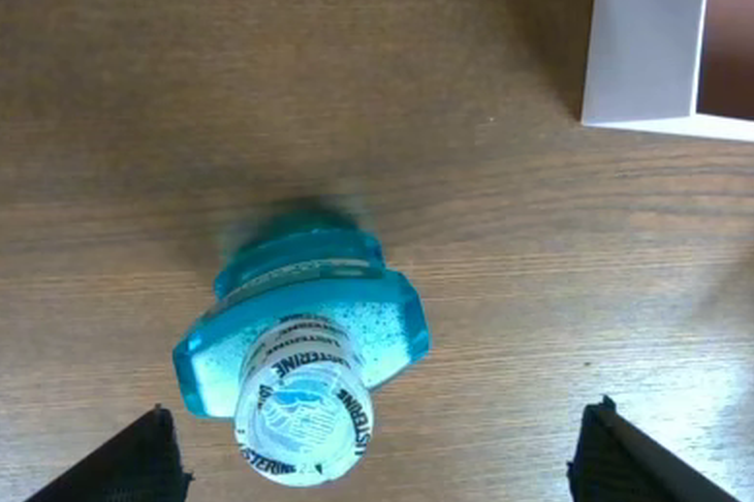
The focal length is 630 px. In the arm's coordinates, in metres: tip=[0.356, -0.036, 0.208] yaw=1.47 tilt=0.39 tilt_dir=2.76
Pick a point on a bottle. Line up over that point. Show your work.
Bottle: pixel (311, 332)
Spot straight below the gripper: (353, 340)
Error right in the image ≈ -0.010 m
Error up in the image ≈ 0.001 m
Image right, in the arm's axes = (cos(yaw), sin(yaw)) = (cos(1.47), sin(1.47)) = (0.101, 0.995)
Image up, in the arm's axes = (-sin(yaw), cos(yaw)) = (-0.995, 0.101)
Move = error right * image right + error up * image up = -0.010 * (0.101, 0.995) + 0.001 * (-0.995, 0.101) = (-0.002, -0.010) m
Goal = tip + move = (0.356, -0.036) + (-0.002, -0.010) = (0.354, -0.046) m
Length of the move = sqrt((-0.002)^2 + (-0.010)^2) = 0.010 m
Lined up already (within 0.02 m)? 0.010 < 0.02, so yes
